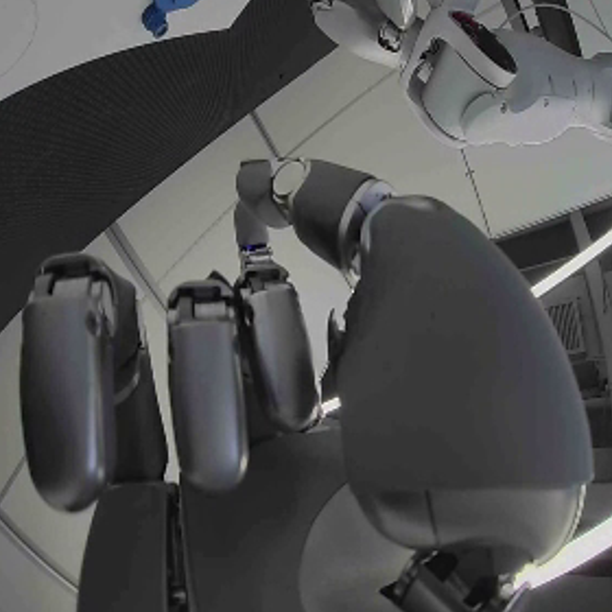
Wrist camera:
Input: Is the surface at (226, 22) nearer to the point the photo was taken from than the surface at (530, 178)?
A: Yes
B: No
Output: A
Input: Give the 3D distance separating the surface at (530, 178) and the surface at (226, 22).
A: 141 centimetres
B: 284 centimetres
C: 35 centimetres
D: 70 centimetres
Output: A
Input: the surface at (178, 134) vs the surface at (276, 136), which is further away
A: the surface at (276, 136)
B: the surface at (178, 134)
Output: A
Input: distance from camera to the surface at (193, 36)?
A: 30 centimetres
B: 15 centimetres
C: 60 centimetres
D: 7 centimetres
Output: A
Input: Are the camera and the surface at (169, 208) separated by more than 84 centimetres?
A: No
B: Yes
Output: B
